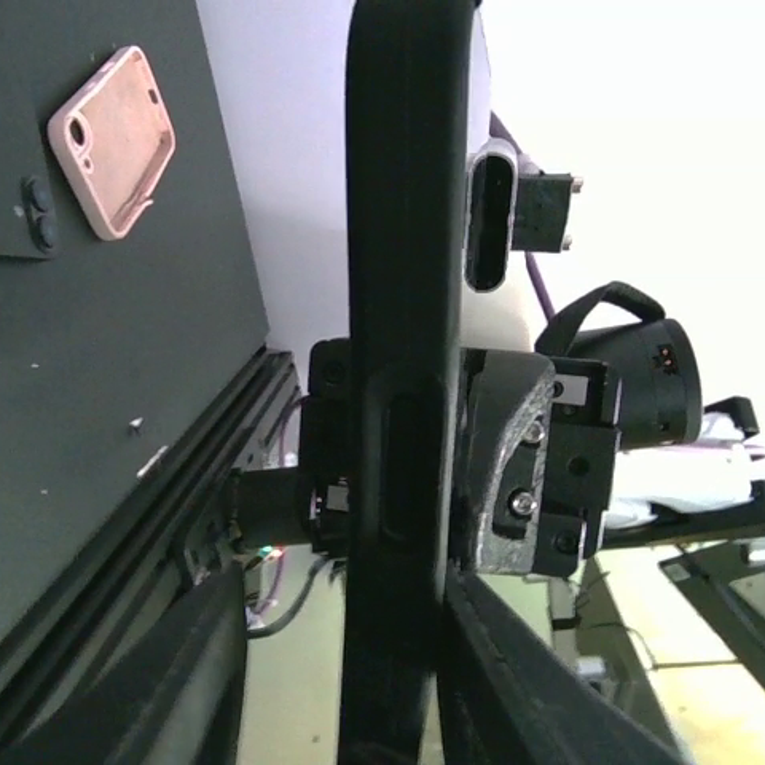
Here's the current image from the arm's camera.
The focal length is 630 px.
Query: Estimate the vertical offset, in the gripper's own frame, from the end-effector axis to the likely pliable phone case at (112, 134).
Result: The gripper should go 0.045 metres up.
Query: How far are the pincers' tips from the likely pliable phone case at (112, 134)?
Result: The gap is 0.384 metres.
